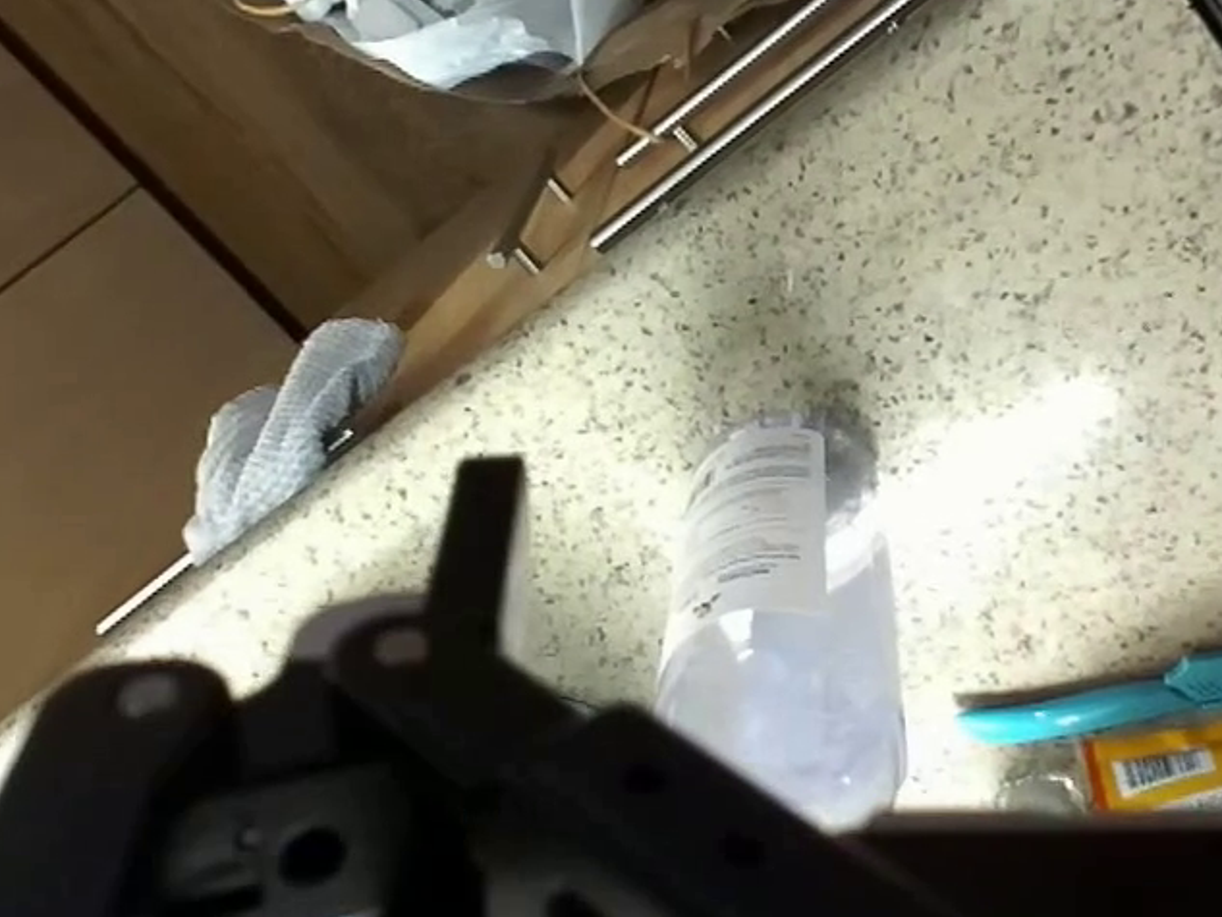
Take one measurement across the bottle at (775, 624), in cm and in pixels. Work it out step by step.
Actual span ≈ 7.7 cm
Opposite edges: (667, 633), (894, 616)
Span in pixels = sqrt((894 - 667)^2 + (633 - 616)^2) = 228 px
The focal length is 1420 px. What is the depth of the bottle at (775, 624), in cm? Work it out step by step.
Depth = focal length * actual span / span in pixels = 1420 * 7.7 / 228 = 48.0 cm
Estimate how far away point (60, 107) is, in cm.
135.7
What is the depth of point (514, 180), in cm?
133.0
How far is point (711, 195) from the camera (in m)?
0.55
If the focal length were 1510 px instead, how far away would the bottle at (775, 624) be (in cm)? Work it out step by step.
Depth = focal length * actual span / span in pixels = 1510 * 7.7 / 228 = 51.0 cm
